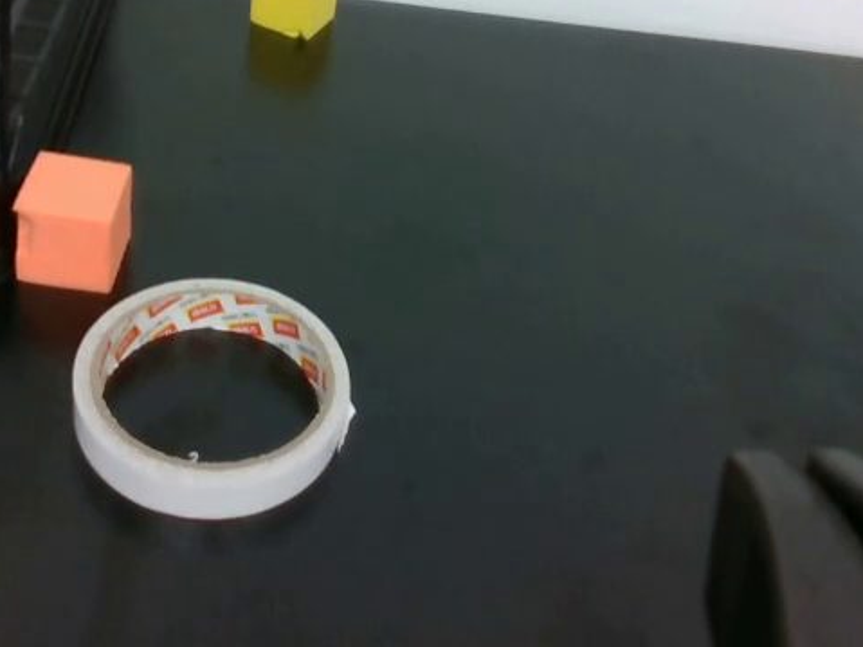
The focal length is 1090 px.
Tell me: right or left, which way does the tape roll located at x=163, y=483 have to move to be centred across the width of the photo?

right

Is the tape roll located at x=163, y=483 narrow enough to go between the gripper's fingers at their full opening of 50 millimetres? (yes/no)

No

